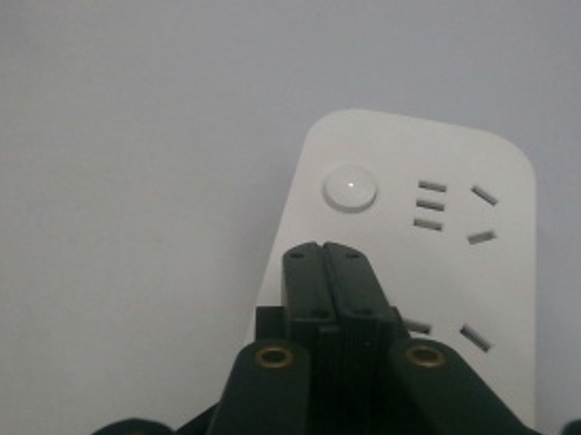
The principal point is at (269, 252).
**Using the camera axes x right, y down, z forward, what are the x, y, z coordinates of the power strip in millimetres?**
[39, -17, 127]

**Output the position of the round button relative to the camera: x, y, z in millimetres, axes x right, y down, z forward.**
[22, -19, 127]

